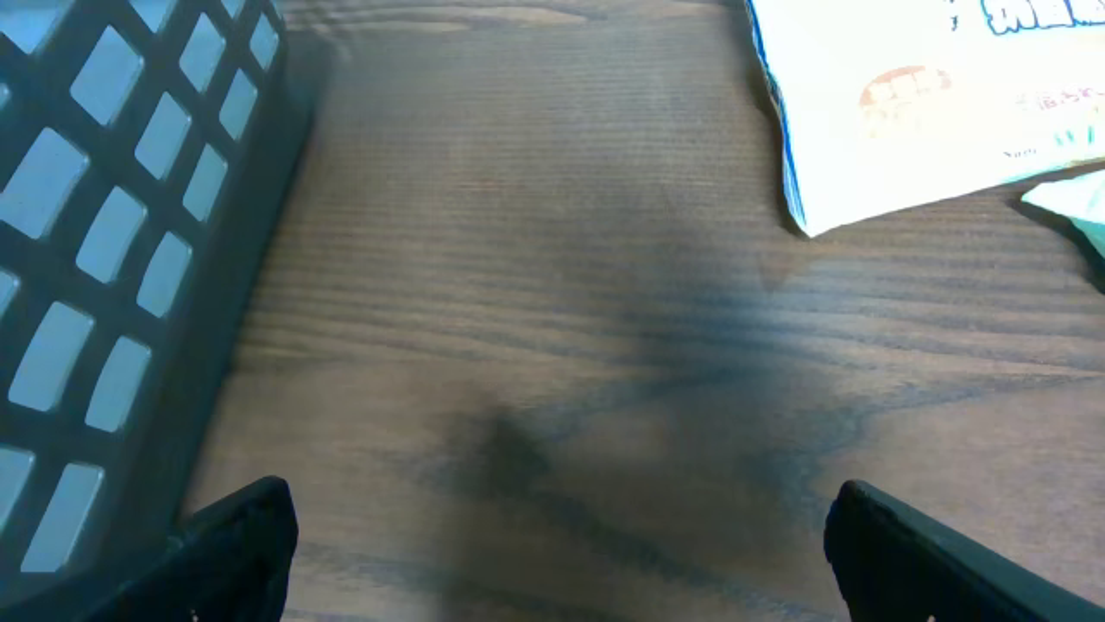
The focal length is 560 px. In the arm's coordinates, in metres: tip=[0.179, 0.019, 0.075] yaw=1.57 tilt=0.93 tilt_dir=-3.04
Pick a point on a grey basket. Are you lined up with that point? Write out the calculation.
Grey basket: pixel (156, 118)
Going straight down, the gripper lands at: (589, 548)
Gap right in the picture ≈ -0.118 m
Gap up in the picture ≈ 0.110 m
Picture right, in the arm's axes = (cos(yaw), sin(yaw)) = (cos(1.57), sin(1.57)) = (0.001, 1.000)
Picture up, in the arm's axes = (-sin(yaw), cos(yaw)) = (-1.000, 0.001)
Move = gap right × picture right + gap up × picture up = -0.118 × (0.001, 1.000) + 0.110 × (-1.000, 0.001) = (-0.110, -0.118) m
Target = tip + move = (0.179, 0.019) + (-0.110, -0.118) = (0.069, -0.099) m
Distance to move = √((-0.110)² + (-0.118)²) = 0.161 m
Lined up (within 0.02 m)? 0.161 ≥ 0.02, so no
